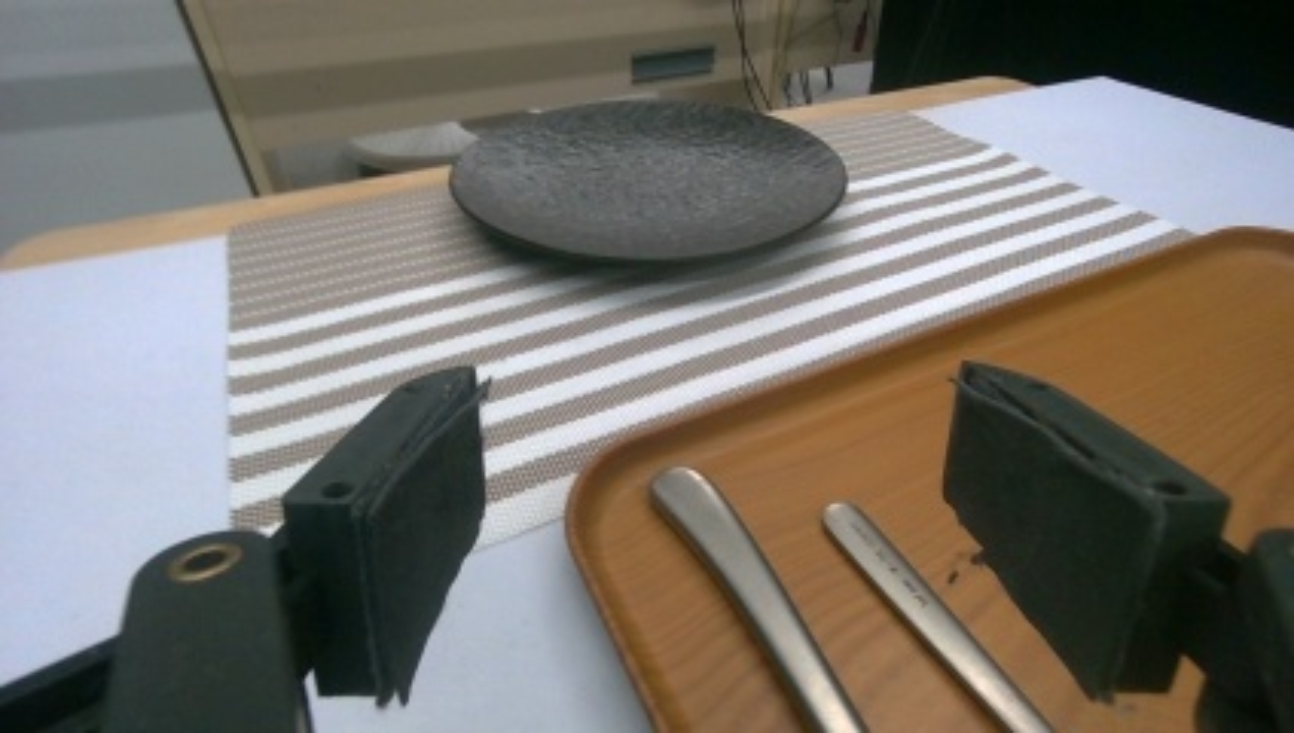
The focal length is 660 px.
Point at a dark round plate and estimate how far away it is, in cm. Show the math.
Position in the image: (663, 178)
Edge pixels: (450, 181), (846, 181)
Apparent size = 846 − 450 = 396 px
Real size ≈ 20.1 cm
Distance from the camera = focal length × real size ÷ apparent size = 660 × 20.1 ÷ 396 = 33.5 cm
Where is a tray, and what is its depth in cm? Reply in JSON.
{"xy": [1161, 340], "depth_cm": 26.3}
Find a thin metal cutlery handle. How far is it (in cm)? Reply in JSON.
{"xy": [697, 511], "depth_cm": 18.8}
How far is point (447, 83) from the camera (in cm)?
132.3
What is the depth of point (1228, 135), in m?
0.461
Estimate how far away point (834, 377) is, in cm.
23.3
